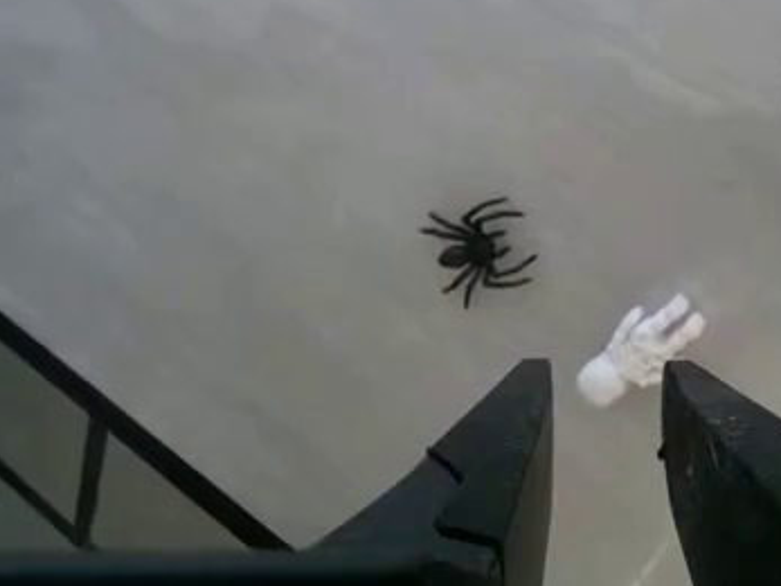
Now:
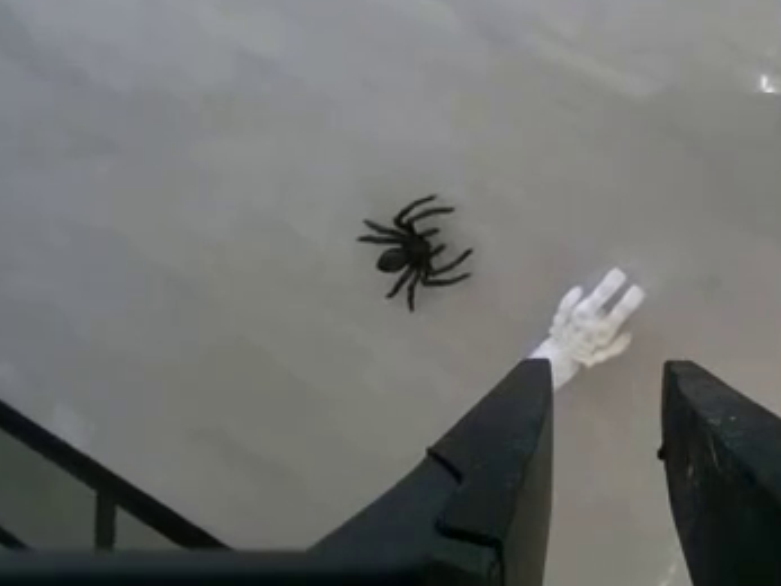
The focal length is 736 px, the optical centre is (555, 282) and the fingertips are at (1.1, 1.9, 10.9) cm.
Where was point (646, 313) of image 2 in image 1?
[702, 339]
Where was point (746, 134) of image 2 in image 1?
out of view
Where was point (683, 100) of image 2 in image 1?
[734, 118]
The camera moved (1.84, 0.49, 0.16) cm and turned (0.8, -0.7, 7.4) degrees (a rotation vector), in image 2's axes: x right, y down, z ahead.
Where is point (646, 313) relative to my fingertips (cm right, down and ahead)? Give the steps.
In image 1: (702, 339)
Lens distortion: small
With the camera's turn undone = (702, 339) rotated by (-0.8, 0.7, -7.4) degrees = (718, 329)
Shift in x = 718 − 646 = 72 px
Pixels from centre = 718 − 555 = 163 px
Depth = (focal length × move right − pixels from centre × move ahead) / shift = (736 × 1.84 − 163 × 0.16) / 72 = (1354.24 − 26.08) / 72 = 1328.16 / 72 = 18.4 cm
Right of the camera = (x − centre x) × depth / focal length = (646 − 555) × 18.4 / 736 = 2.3 cm
Down from the camera = (y − centre y) × depth / focal length = (313 − 282) × 18.4 / 736 = 0.8 cm
Offset = (right, down, depth) − fingertips = (2.3, 0.8, 18.4) − (1.1, 1.9, 10.9) = (1.2, -1.1, 7.5) cm
Would the fingertips close on that exact spot? no
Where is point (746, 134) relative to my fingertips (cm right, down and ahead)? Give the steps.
In image 1: out of view, so can't triangulate
Estimated depth ≈ 15.3 cm
Right of the camera = (x − centre x) × depth / focal length = (746 − 555) × 15.3 / 736 = 4.0 cm
Down from the camera = (y − centre y) × depth / focal length = (134 − 282) × 15.3 / 736 = -3.1 cm
Offset = (right, down, depth) − fingertips = (4.0, -3.1, 15.3) − (1.1, 1.9, 10.9) = (2.9, -5.0, 4.4) cm
Would the fingertips close on that exact spot? no
